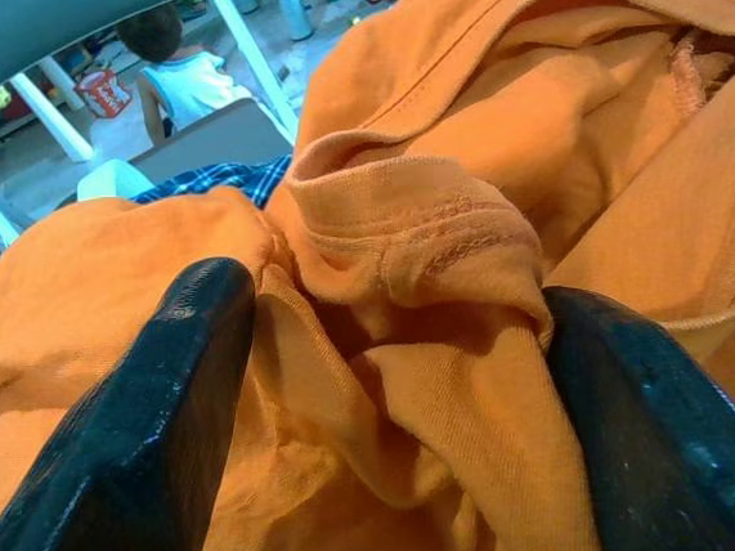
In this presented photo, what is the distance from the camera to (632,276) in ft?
0.366

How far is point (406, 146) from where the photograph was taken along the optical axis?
0.458 ft

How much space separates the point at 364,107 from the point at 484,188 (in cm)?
8.4

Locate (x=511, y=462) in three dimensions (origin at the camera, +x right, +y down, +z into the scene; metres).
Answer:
(0.021, 0.027, 0.076)

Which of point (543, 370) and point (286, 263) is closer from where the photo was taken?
point (543, 370)

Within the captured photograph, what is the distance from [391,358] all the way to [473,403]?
0.65 inches

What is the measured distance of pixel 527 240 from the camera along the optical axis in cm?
8.4

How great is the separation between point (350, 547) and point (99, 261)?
104 millimetres

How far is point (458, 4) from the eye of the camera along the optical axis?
15.8 centimetres

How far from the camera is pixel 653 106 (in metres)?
0.138

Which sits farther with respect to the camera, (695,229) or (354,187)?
(695,229)

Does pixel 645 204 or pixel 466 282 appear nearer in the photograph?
pixel 466 282

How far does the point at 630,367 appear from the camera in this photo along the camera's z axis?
2.69 inches

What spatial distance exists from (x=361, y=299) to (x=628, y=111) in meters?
0.096

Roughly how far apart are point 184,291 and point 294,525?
0.052 metres

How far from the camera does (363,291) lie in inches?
3.61

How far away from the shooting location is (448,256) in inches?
3.19

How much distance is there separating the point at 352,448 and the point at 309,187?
47 millimetres

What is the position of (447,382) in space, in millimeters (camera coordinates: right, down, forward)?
(13, 17, 85)

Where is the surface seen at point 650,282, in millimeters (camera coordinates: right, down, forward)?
(59, 1, 109)

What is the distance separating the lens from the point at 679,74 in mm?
138
